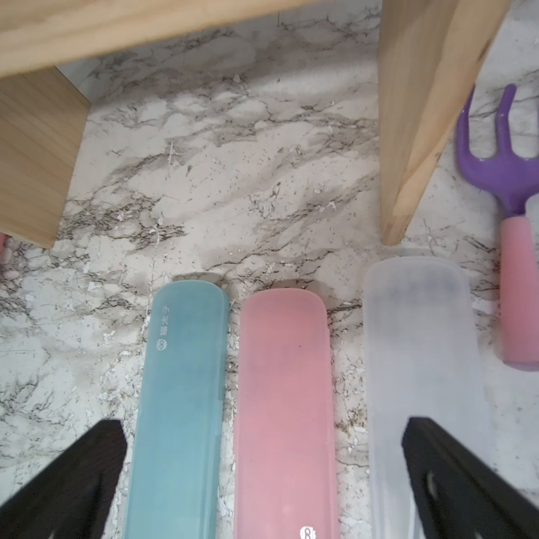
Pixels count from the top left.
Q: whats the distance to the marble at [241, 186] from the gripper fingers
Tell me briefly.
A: Approximately 25.9 cm.
